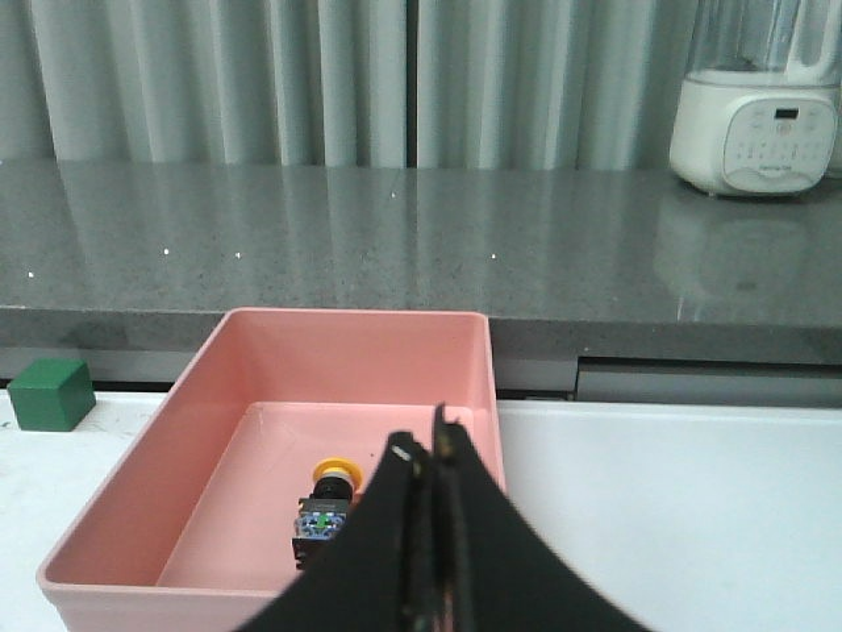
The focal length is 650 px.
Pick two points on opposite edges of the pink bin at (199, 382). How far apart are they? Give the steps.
True size: about 35.9 cm
Edges: (41, 568), (489, 336)
Apparent size = sqrt((489 - 41)^2 + (568 - 336)^2) = 505 px
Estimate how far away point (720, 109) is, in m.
0.931
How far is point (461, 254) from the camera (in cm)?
77.2
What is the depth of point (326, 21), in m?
1.096
